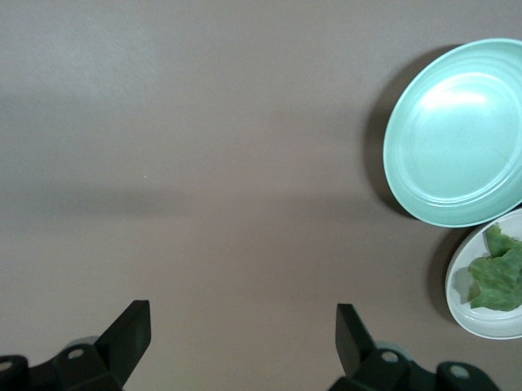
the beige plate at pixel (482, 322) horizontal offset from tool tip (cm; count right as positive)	31.0
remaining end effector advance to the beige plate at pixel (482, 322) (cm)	25.5
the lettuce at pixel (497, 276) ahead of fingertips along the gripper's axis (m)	0.232
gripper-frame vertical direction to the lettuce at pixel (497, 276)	down
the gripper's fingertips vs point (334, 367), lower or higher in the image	higher
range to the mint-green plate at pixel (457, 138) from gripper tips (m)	0.321
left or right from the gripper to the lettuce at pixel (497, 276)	right
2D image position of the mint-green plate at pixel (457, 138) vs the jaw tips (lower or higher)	higher
